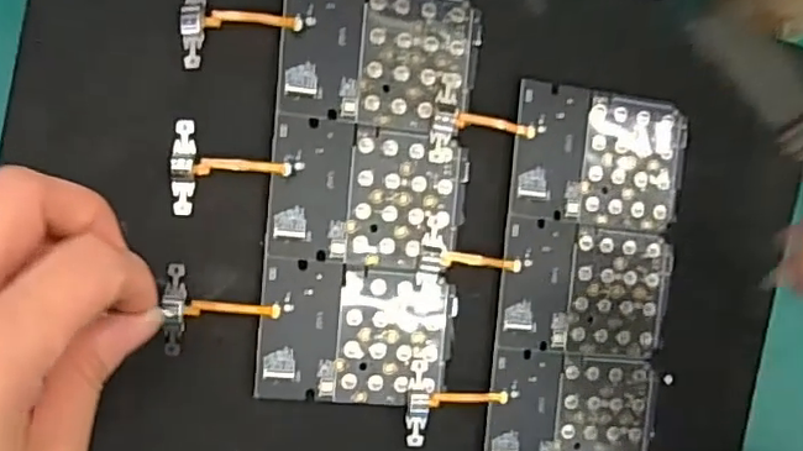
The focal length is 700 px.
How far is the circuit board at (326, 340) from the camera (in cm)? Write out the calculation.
Opposite edges: (164, 320), (450, 337)
Physical span ≈ 11.5 cm
Span in the image = sqrt((450 - 164)^2 + (337 - 320)^2) = 287 px
Distance from the camera = focal length * physical span / span in the image = 700 * 11.5 / 287 = 28.0 cm
